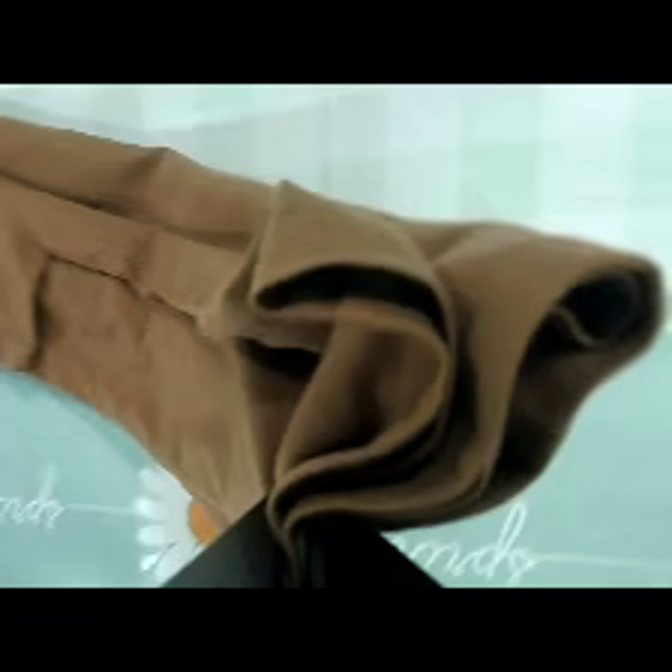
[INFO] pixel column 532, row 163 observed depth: 0.34 metres.
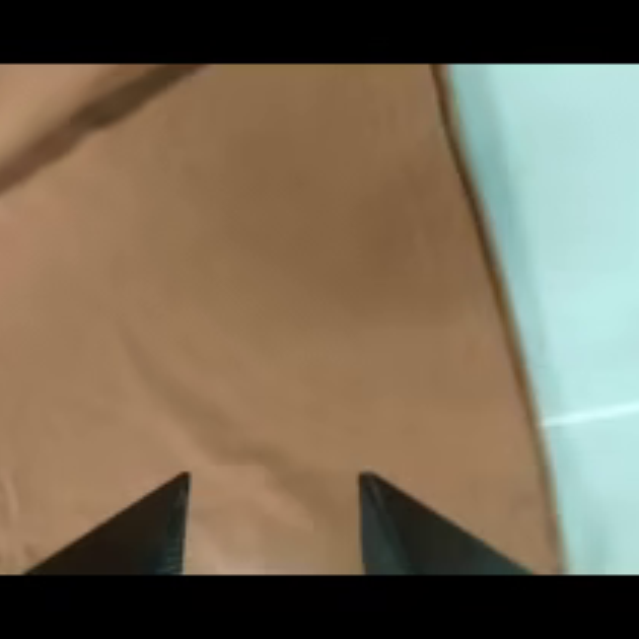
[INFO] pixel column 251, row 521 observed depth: 0.30 metres.
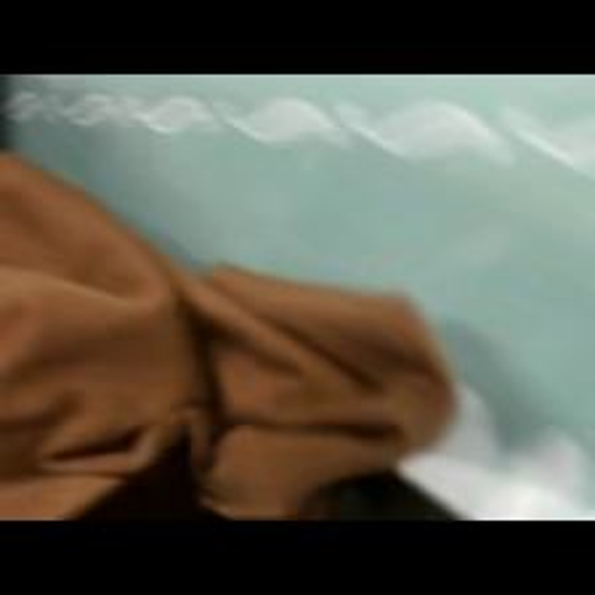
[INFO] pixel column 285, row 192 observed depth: 0.15 metres.
